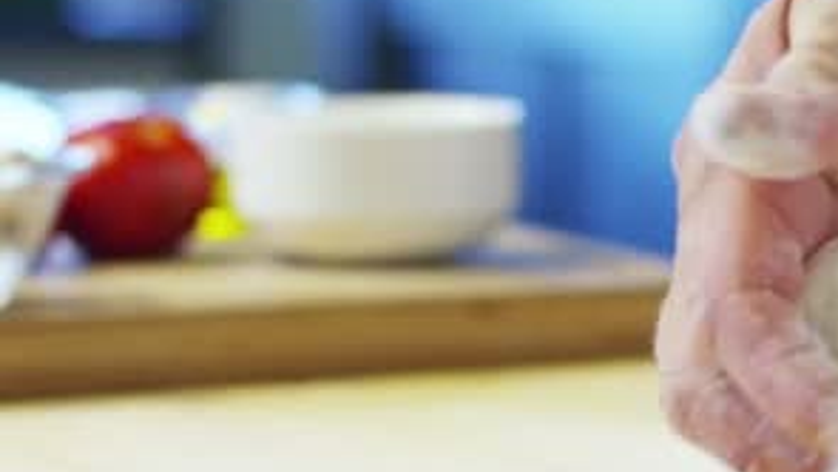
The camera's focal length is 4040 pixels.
Would the red tomato at pixel column 137, row 189 go between two walls 0.03 m apart? Answer yes or no.
No.
longest dimension the white ceramic bowl at pixel column 379, row 174
Roughly is fine.
It measures roughly 0.1 m.
What's the distance from my viewpoint to the white ceramic bowl at pixel column 379, row 174? Roughly is fine.
1.6 m or so.
At what distance from the camera does the red tomato at pixel column 137, row 189 appear? Roughly is fine.
The red tomato at pixel column 137, row 189 sits about 1.6 m away.
